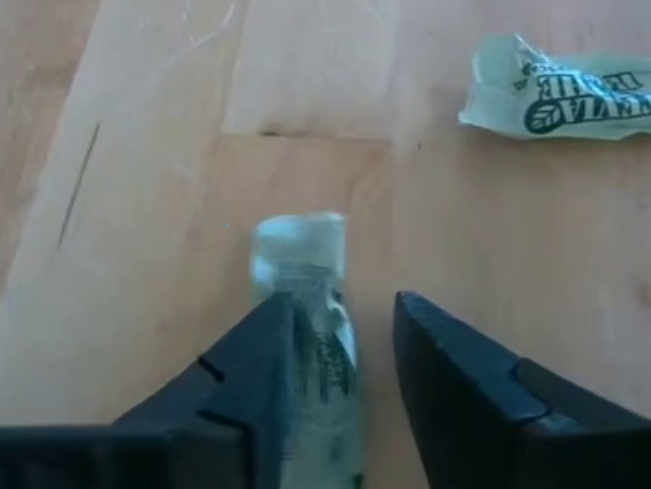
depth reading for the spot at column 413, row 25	13.8 centimetres.
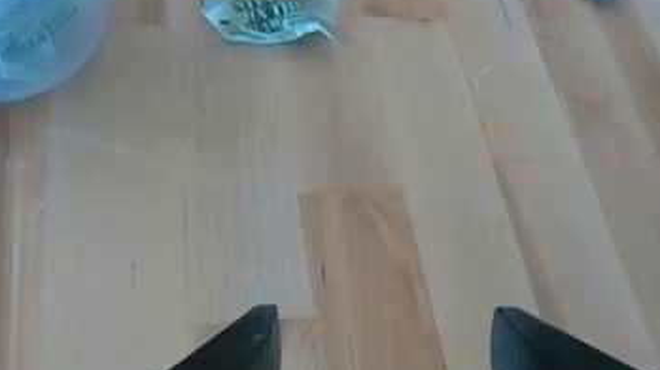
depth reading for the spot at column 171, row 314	19.5 centimetres.
